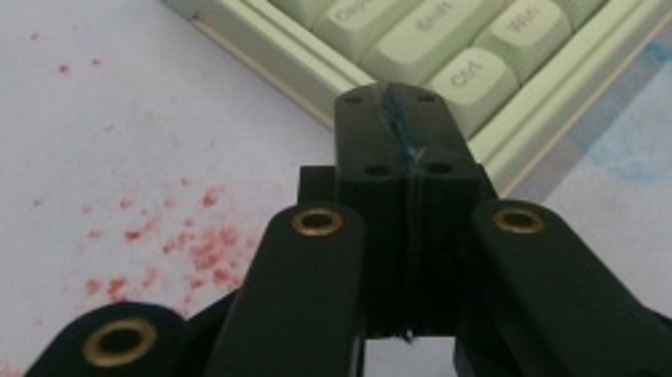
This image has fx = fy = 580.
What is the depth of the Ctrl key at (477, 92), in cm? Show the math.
Actual size ≈ 1.5 cm
Edges: (450, 64), (493, 108)
Size in the image = √((493 − 450)² + (108 − 64)²) = 62 px
Depth = focal length × actual size / size in the image = 580 × 1.5 / 62 = 14.0 cm
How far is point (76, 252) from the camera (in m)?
0.167
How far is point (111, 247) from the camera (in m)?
0.167
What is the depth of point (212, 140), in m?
0.181
